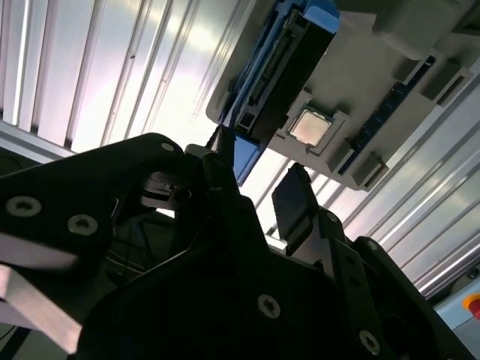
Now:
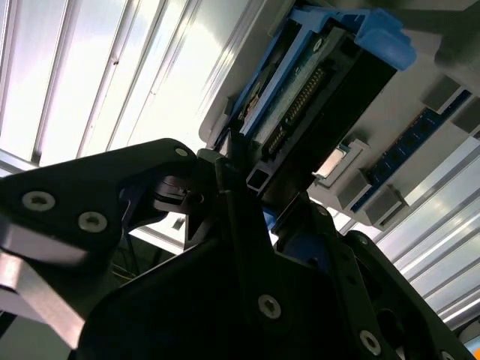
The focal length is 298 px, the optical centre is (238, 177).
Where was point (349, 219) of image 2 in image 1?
[338, 185]
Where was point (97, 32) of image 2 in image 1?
[116, 33]
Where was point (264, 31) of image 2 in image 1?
[254, 24]
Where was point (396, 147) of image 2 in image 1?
[373, 117]
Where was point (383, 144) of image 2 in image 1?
[362, 115]
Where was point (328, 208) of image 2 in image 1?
[320, 175]
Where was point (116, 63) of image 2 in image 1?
[133, 57]
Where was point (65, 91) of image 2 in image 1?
[91, 84]
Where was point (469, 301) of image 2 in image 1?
[456, 256]
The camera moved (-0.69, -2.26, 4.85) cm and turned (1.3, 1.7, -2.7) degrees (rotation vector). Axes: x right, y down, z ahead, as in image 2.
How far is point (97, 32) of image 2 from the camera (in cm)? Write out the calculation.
Match in image 1: (116, 33)
Lens distortion: small
With the camera's turn undone = (116, 33) rotated by (-1.3, -1.7, 2.7) degrees = (114, 34)
Shift in x = 114 − 97 = 17 px
Pixels from centre = 114 − 238 = -124 px
Depth = (focal length × move right − pixels from centre × move ahead) / shift = (298 × (-0.69) − (-124) × 4.85) / 17 = (-205.62 − (-601.4)) / 17 = 395.78 / 17 = 23.3 cm
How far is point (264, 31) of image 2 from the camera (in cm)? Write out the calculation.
Match in image 1: (254, 24)
Lens distortion: small
With the camera's turn undone = (254, 24) rotated by (-1.3, -1.7, 2.7) degrees = (252, 33)
Shift in x = 252 − 264 = -12 px
Pixels from centre = 252 − 238 = 14 px
Depth = (focal length × move right − pixels from centre × move ahead) / shift = (298 × (-0.69) − 14 × 4.85) / (-12) = (-205.62 − 67.9) / (-12) = -273.52 / (-12) = 22.8 cm
